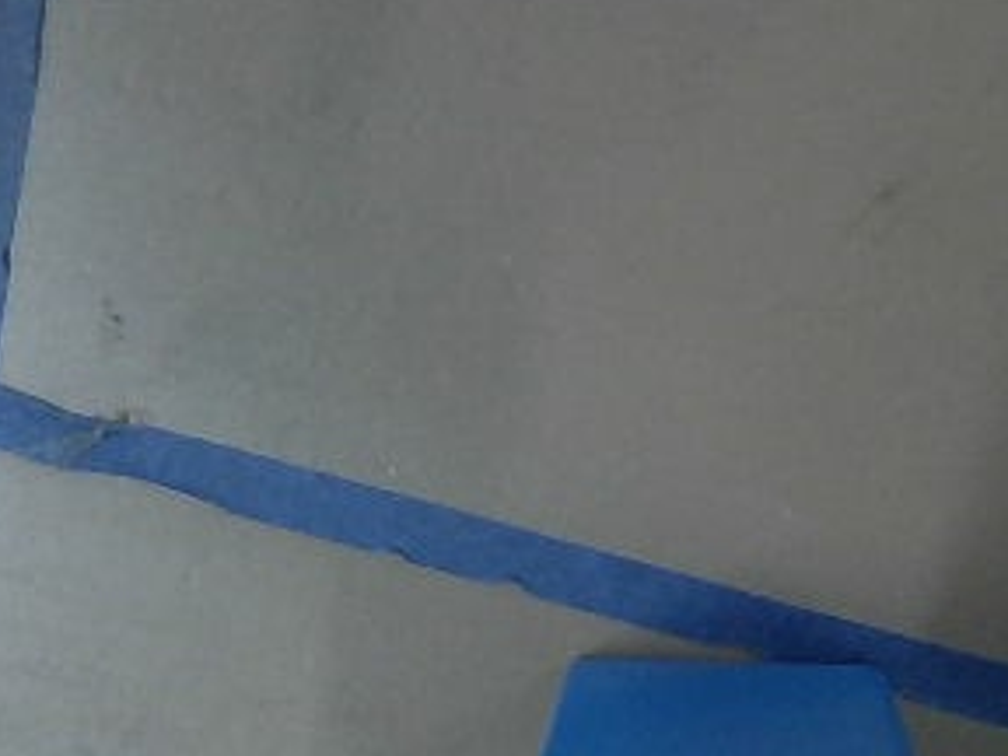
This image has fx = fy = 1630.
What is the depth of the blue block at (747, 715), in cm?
22.8
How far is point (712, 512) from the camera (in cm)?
24.2
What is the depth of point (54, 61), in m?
0.229
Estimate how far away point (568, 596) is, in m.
0.246
